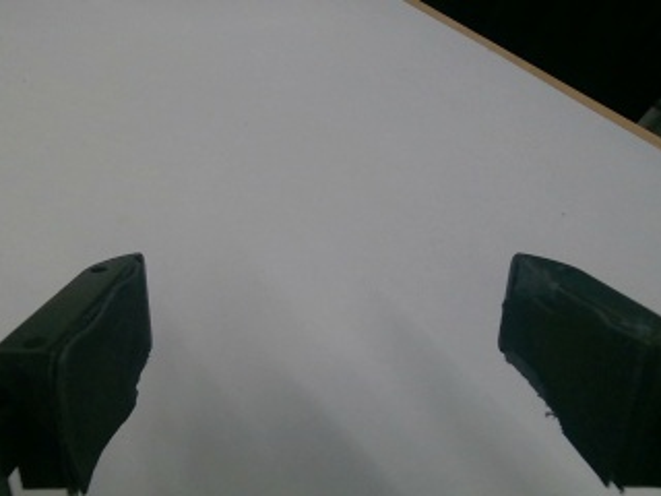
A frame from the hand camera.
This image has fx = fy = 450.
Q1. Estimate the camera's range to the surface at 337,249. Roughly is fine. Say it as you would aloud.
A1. Eighteen centimetres

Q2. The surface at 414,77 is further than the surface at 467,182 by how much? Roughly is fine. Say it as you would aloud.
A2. Seven centimetres

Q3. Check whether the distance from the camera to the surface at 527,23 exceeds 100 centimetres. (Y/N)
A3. Y

